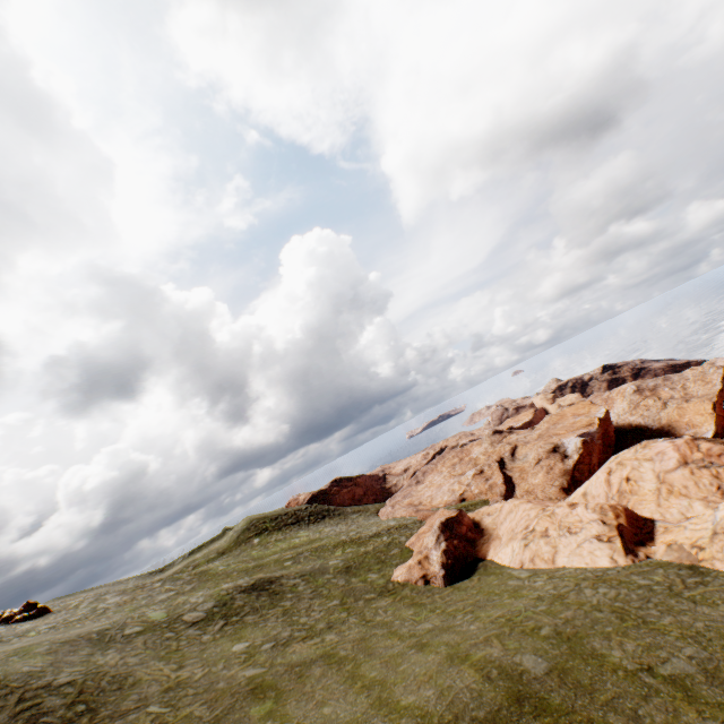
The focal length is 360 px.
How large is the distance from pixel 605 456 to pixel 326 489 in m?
50.0

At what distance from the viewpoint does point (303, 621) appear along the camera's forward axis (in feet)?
70.5

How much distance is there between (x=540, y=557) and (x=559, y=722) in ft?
50.4

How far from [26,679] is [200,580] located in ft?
71.4

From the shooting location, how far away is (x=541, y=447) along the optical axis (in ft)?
155

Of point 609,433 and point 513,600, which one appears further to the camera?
point 609,433

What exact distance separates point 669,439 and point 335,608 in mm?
28379

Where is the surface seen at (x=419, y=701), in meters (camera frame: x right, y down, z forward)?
(1.80, 10.70, 11.39)

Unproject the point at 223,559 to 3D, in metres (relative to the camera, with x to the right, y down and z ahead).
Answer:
(-18.95, 26.99, 49.50)

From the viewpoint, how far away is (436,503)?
164 feet

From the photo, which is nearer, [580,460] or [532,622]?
[532,622]

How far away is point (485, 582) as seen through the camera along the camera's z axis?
22969 mm

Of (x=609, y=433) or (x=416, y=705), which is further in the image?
(x=609, y=433)

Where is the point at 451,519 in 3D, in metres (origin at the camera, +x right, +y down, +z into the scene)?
(7.93, 13.91, 31.91)

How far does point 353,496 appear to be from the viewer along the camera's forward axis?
7650 cm

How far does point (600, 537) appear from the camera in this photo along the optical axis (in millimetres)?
21578

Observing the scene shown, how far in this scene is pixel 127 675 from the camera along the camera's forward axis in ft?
53.4

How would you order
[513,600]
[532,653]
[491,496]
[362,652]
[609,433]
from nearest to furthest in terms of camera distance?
[532,653] < [362,652] < [513,600] < [491,496] < [609,433]

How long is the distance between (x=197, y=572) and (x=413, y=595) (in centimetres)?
2667

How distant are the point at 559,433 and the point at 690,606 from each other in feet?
146

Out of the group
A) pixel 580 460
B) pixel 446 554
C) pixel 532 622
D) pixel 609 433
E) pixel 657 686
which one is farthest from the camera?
pixel 609 433

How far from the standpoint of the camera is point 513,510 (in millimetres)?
31891

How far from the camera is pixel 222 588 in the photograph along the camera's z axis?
26891 millimetres
